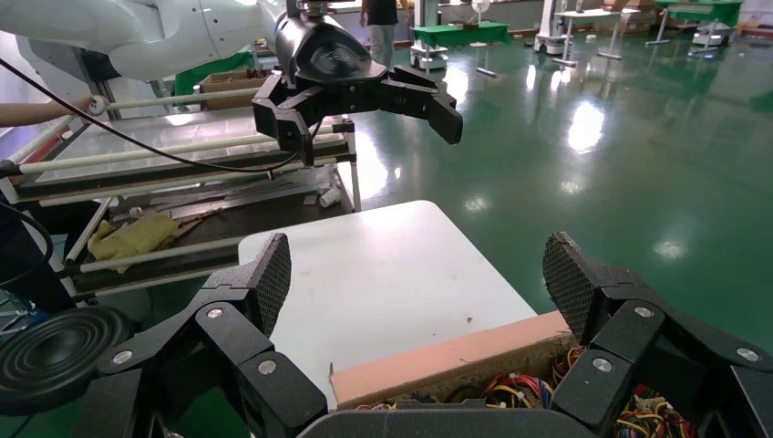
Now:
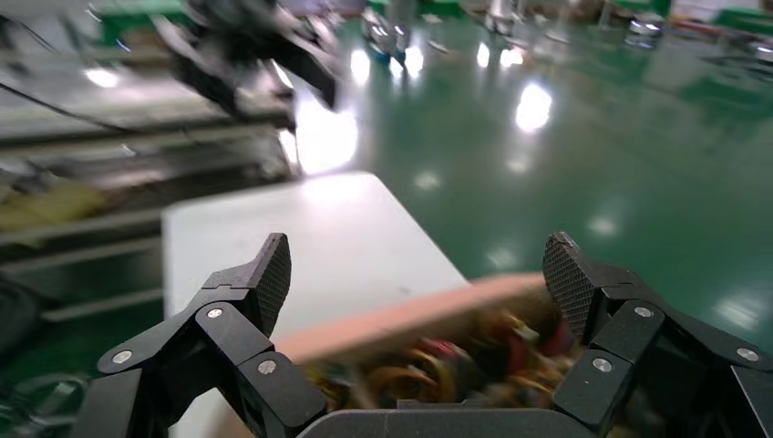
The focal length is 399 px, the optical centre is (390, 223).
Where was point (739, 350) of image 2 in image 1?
on the gripper
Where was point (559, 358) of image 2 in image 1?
[647, 397]
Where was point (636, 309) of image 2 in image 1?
on the gripper
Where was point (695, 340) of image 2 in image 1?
on the gripper
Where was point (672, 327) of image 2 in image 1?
on the gripper
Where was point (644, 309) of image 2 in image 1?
on the gripper
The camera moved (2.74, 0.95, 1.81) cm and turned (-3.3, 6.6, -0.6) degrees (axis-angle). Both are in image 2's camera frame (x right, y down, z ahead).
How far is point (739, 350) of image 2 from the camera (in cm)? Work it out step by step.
Match in image 1: it moves with the camera, so can't triangulate
Depth ≈ 8.8 cm
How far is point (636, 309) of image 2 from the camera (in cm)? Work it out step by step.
Match in image 1: it moves with the camera, so can't triangulate
Depth ≈ 9.8 cm
